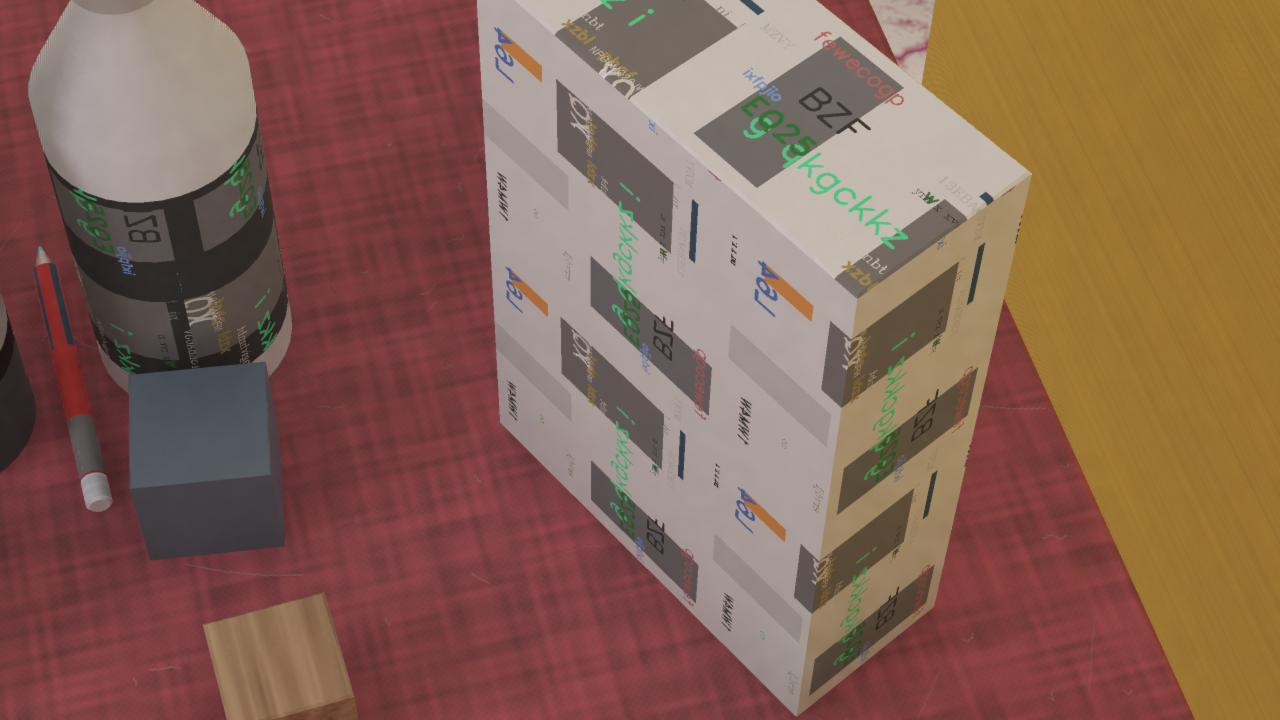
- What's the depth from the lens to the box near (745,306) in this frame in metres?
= 0.641
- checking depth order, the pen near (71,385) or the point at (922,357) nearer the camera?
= point at (922,357)
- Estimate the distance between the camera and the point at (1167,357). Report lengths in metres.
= 1.299
